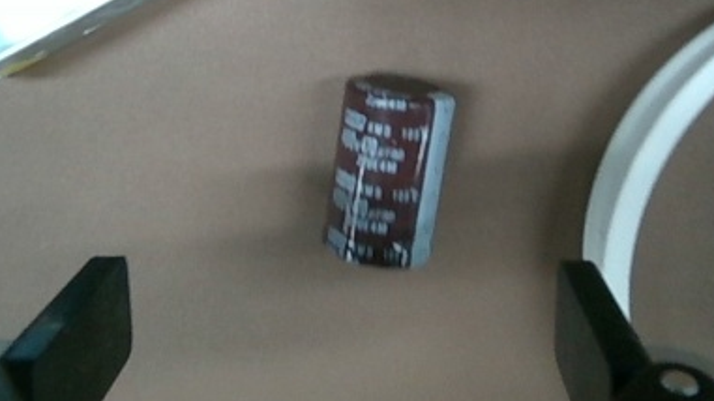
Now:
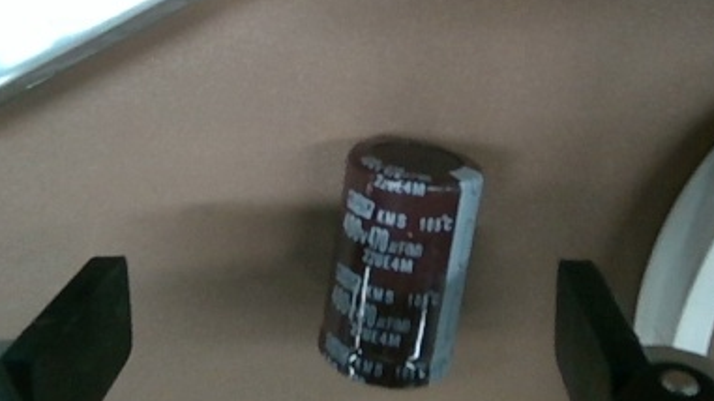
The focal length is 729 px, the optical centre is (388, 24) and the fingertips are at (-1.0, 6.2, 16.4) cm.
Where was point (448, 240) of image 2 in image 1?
[425, 148]
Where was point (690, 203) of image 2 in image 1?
[627, 128]
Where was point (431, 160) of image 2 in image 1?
[413, 86]
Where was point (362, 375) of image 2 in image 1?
[357, 257]
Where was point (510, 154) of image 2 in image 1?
[480, 87]
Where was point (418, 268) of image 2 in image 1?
[401, 170]
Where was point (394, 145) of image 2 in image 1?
[384, 77]
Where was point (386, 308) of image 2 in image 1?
[376, 202]
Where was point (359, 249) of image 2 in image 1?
[354, 155]
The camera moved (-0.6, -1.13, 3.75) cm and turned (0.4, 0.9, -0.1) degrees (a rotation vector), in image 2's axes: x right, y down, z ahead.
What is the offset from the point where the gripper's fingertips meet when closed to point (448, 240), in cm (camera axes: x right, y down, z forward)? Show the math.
In image 1: (425, 148)
Lens distortion: small
Without the rotation = (425, 148) rotated by (-0.4, -0.9, 0.1) degrees = (413, 153)
Disparity in y = 153 - 240 = -87 px
Pixels from centre = 153 - 24 = 129 px
Depth = (focal length * move down - pixels from centre * move ahead) / disparity = (729 * (-1.13) - 129 * 3.75) / (-87) = (-823.77 - 483.75) / (-87) = -1307.52 / (-87) = 15.0 cm
Right of the camera = (x - centre x) * depth / focal length = (448 - 388) * 15.0 / 729 = 1.2 cm
Down from the camera = (y - centre y) * depth / focal length = (240 - 24) * 15.0 / 729 = 4.4 cm
Offset = (right, down, depth) - fingertips = (1.2, 4.4, 15.0) - (-1.0, 6.2, 16.4) = (2.2, -1.8, -1.4) cm
Would the fingertips close on that exact spot? maybe
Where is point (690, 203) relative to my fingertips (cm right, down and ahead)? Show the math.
In image 1: (627, 128)
Lens distortion: small
Without the rotation = (627, 128) rotated by (-0.4, -0.9, 0.1) degrees = (614, 133)
Disparity in x = 614 - 690 = -76 px
Pixels from centre = 614 - 388 = 226 px
Depth = (focal length * move right - pixels from centre * move ahead) / disparity = (729 * (-0.6) - 226 * 3.75) / (-76) = (-437.4 - 847.5) / (-76) = -1284.9 / (-76) = 16.9 cm
Right of the camera = (x - centre x) * depth / focal length = (690 - 388) * 16.9 / 729 = 7.0 cm
Down from the camera = (y - centre y) * depth / focal length = (203 - 24) * 16.9 / 729 = 4.1 cm
Offset = (right, down, depth) - fingertips = (7.0, 4.1, 16.9) - (-1.0, 6.2, 16.4) = (8.0, -2.1, 0.5) cm
Would the fingertips close on that exact spot? no
